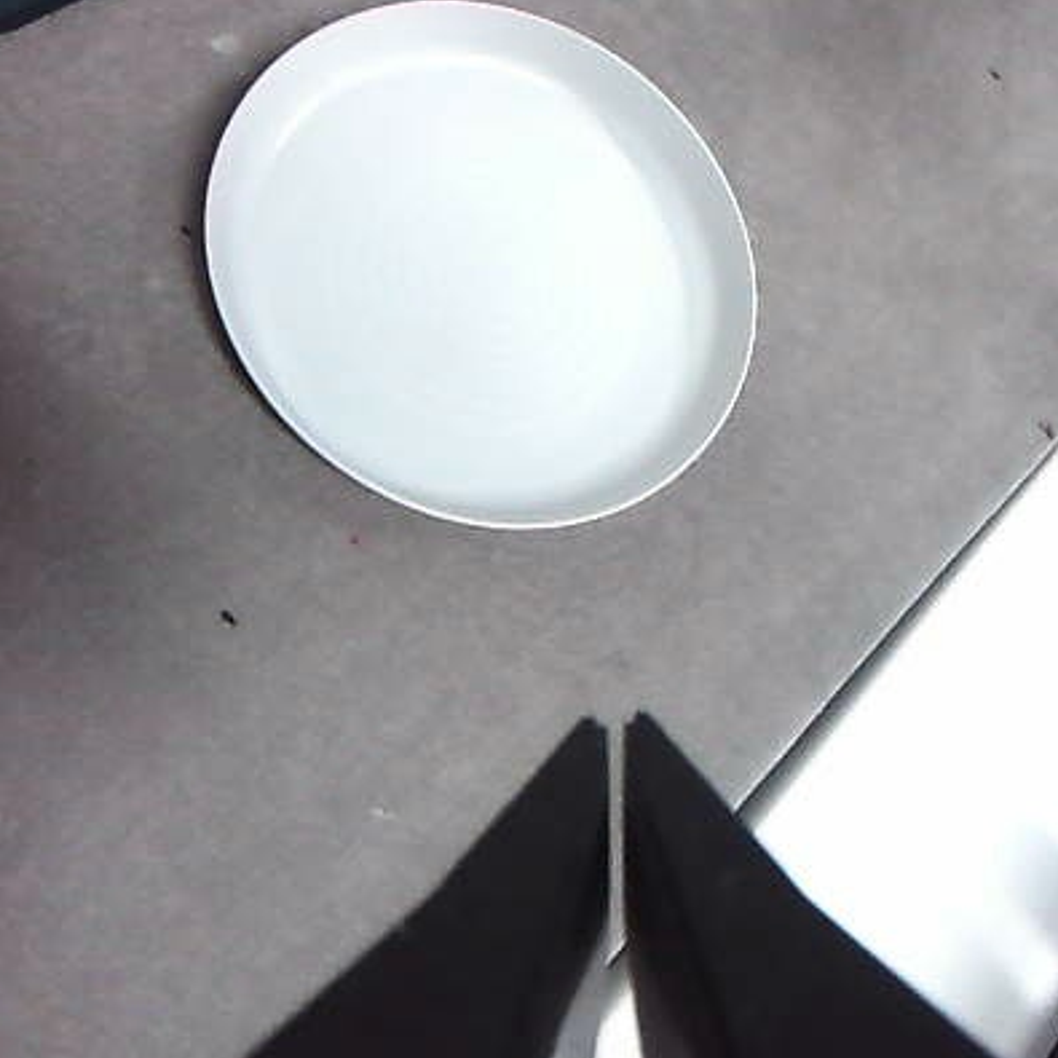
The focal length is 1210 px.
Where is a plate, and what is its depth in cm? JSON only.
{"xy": [480, 250], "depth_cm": 41.5}
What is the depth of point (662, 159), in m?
0.446
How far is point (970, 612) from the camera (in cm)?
45.3
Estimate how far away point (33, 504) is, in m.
0.346
